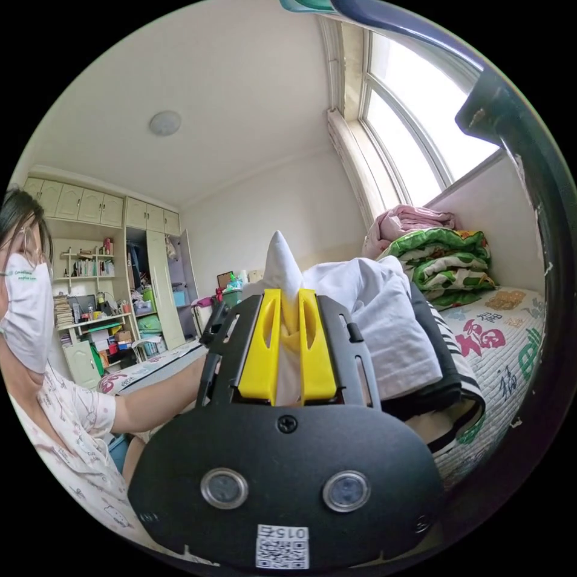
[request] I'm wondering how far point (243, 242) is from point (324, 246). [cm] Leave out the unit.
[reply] 208.3
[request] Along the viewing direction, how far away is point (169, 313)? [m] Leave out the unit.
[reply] 3.882
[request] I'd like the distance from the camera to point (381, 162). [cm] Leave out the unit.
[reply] 231.6
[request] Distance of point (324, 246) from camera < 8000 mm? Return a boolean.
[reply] true
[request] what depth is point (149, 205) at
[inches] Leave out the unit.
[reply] 145.6
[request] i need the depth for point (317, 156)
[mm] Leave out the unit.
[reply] 3522
